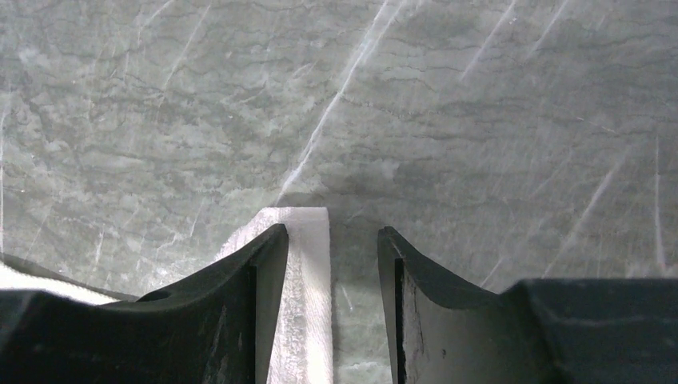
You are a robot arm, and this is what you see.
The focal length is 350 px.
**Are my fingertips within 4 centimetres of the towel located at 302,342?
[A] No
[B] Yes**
A

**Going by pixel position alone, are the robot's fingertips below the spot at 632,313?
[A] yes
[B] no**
B

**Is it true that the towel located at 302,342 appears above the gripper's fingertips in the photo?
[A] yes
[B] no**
B

